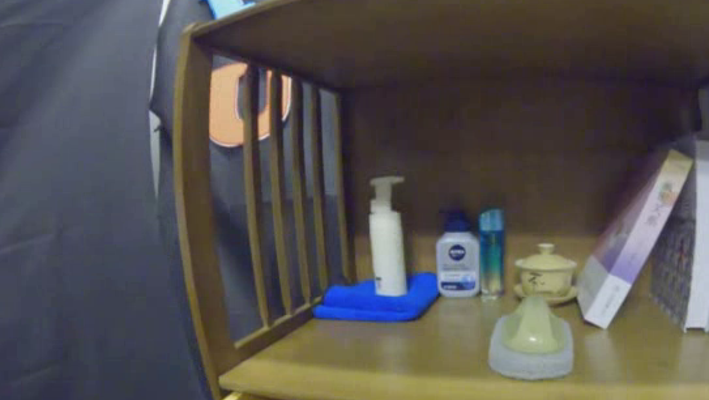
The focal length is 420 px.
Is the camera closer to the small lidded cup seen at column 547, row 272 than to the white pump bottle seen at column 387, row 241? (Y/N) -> Y
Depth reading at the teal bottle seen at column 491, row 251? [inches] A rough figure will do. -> Approximately 22 inches
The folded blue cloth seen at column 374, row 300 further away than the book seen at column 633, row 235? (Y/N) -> Y
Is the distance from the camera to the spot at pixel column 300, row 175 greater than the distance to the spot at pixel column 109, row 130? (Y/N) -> N
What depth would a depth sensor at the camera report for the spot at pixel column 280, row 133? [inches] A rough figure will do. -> Approximately 19 inches
